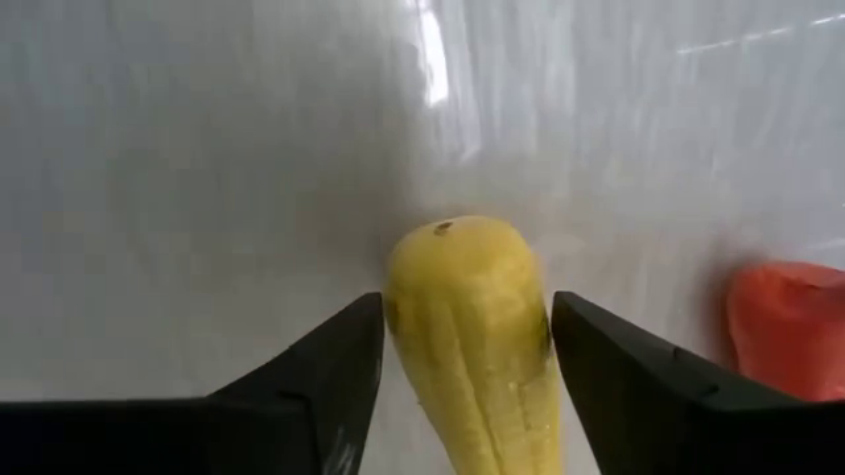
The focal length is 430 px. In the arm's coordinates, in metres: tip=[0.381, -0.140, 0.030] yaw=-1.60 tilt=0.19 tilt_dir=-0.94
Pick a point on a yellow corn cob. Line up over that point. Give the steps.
Yellow corn cob: pixel (465, 309)
Where the gripper would land: (468, 314)
Offset right in the image ~ -0.004 m
Offset up in the image ~ 0.007 m
Image right, in the arm's axes = (cos(yaw), sin(yaw)) = (cos(-1.60), sin(-1.60)) = (-0.029, -1.000)
Image up, in the arm's axes = (-sin(yaw), cos(yaw)) = (1.000, -0.029)
Move = offset right * image right + offset up * image up = -0.004 * (-0.029, -1.000) + 0.007 * (1.000, -0.029) = (0.007, 0.004) m
Goal = tip + move = (0.381, -0.140) + (0.007, 0.004) = (0.388, -0.136) m
Distance to move = sqrt(0.007**2 + 0.004**2) = 0.008 m
Lined up already (within 0.02 m)? 0.008 < 0.02, so yes
